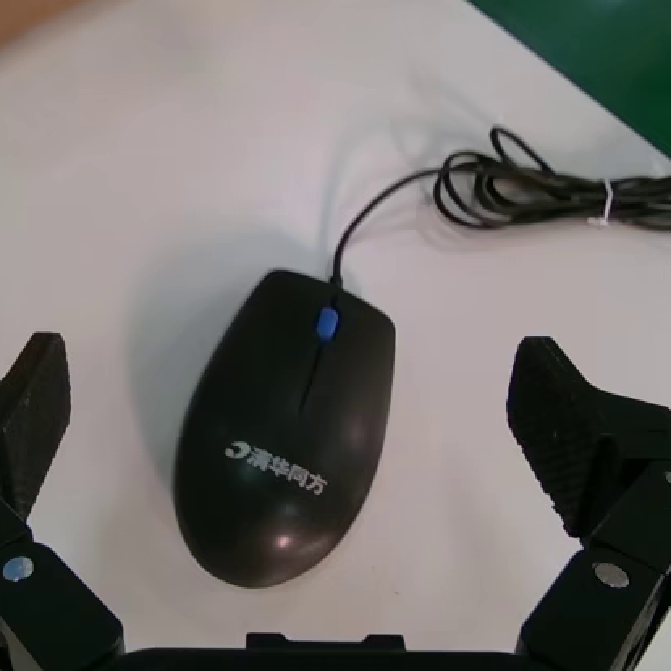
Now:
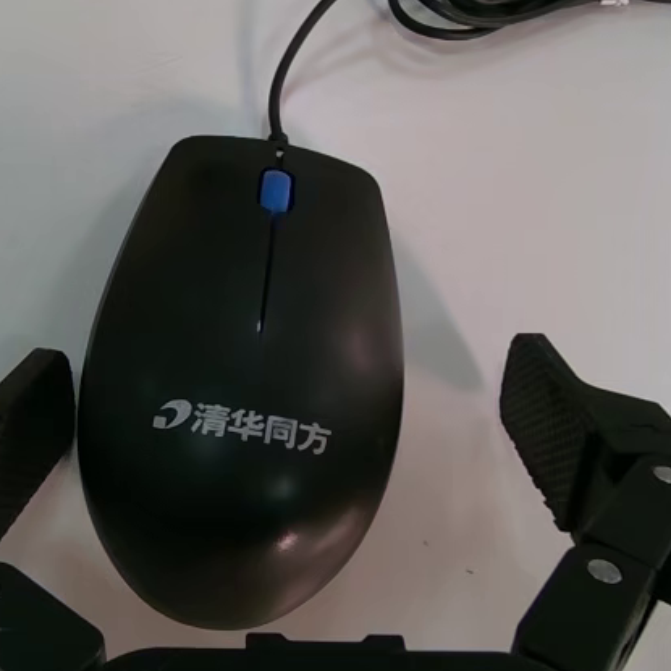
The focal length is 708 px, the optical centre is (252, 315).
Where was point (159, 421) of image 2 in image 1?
[229, 451]
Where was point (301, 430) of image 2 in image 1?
[310, 478]
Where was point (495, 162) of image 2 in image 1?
[483, 324]
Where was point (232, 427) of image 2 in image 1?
[270, 466]
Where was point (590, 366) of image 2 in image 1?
[514, 481]
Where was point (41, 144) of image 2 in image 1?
[179, 250]
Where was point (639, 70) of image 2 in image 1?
[605, 275]
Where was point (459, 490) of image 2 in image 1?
[406, 543]
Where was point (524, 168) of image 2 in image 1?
[502, 333]
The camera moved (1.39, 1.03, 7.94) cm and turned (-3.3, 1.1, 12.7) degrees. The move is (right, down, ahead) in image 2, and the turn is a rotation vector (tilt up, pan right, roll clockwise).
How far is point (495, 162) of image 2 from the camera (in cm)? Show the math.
In image 1: (483, 324)
Lens distortion: small
With the camera's turn undone = (483, 324) rotated by (3.3, -1.1, -12.7) degrees = (461, 234)
Disparity in y = 234 − 162 = 72 px
Pixels from centre = 234 − 315 = -81 px
Depth = (focal length × move down − pixels from centre × move ahead) ÷ disparity = (708 × 1.03 − (-81) × 7.94) ÷ 72 = (729.24 − (-643.14)) ÷ 72 = 1372.38 ÷ 72 = 19.1 cm
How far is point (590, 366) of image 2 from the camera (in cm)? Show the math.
In image 1: (514, 481)
Lens distortion: small
With the camera's turn undone = (514, 481) rotated by (3.3, -1.1, -12.7) degrees = (521, 379)
Disparity in x = 521 − 590 = -69 px
Pixels from centre = 521 − 252 = 269 px
Depth = (focal length × move right − pixels from centre × move ahead) ÷ disparity = (708 × 1.39 − 269 × 7.94) ÷ (-69) = (984.12 − 2135.86) ÷ (-69) = -1151.74 ÷ (-69) = 16.7 cm
